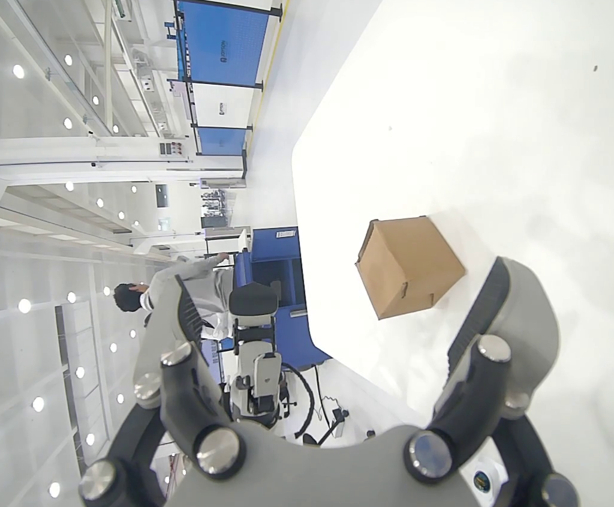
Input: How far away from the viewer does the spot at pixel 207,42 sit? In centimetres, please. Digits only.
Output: 354.6
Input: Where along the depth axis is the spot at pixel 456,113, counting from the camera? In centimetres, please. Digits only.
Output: 30.5
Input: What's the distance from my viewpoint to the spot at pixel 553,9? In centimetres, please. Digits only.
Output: 20.1
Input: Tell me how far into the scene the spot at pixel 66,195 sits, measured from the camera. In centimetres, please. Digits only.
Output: 449.4
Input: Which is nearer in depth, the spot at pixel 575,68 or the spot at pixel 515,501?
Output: spot at pixel 515,501
